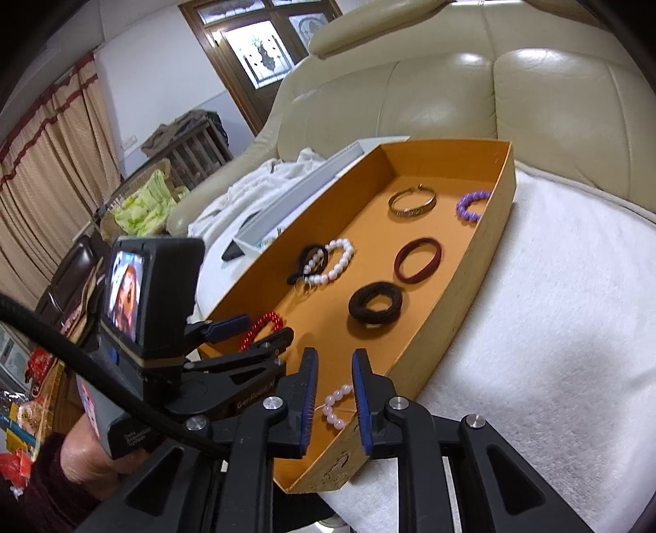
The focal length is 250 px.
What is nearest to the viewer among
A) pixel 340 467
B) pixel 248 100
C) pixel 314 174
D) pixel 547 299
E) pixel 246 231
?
pixel 340 467

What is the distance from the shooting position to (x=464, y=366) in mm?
155

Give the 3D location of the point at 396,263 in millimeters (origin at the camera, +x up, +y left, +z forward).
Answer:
(25, -60, 235)

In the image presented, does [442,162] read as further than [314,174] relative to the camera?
No

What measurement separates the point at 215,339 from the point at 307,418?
0.165 metres

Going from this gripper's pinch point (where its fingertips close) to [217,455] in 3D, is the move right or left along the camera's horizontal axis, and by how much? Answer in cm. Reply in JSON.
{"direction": "left", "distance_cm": 3.5}

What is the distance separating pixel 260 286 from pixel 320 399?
5.74 inches

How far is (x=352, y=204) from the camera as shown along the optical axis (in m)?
0.329

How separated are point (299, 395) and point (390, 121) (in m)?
0.534

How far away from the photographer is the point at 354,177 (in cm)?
31.8

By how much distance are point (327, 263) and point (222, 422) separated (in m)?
0.241

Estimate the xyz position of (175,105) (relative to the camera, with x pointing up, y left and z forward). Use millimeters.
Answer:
(1852, 1574, 1646)

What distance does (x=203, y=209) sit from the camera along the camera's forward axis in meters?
0.715

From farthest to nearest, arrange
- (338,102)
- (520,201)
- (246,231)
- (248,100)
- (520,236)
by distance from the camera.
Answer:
1. (248,100)
2. (338,102)
3. (246,231)
4. (520,201)
5. (520,236)

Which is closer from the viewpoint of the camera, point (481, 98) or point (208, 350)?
point (208, 350)

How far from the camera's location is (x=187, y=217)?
0.723 metres

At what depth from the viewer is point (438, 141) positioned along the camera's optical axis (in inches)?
10.34

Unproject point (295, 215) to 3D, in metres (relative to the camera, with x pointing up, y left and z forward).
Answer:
(0.129, 0.064, 0.421)

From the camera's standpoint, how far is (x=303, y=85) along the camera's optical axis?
0.722 meters

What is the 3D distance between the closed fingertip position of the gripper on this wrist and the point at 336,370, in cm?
7.9

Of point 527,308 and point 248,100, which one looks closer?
point 527,308

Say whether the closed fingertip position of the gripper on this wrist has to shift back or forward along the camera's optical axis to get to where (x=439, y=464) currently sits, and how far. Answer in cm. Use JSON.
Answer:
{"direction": "back", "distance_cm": 7.9}

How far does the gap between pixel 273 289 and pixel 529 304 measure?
0.261 m

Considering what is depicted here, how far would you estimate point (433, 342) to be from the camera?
0.478 feet

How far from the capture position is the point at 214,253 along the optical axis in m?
0.499

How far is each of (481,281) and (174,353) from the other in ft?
0.719

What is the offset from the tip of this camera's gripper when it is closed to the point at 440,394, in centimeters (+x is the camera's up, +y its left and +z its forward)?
(-3.5, -7.3, 2.3)
